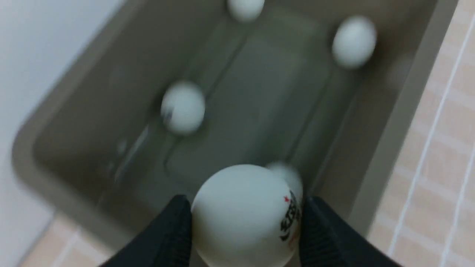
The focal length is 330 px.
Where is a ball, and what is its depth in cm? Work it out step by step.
Position in the image: (183, 106)
Endpoints: (161, 108), (205, 108)
Apparent size = 205 - 161 = 44 px
True size ~ 3.9 cm
Depth = focal length * true size / apparent size = 330 * 3.9 / 44 = 29.2 cm
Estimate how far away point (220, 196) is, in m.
0.106
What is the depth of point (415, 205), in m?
0.289
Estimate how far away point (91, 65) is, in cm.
24.2
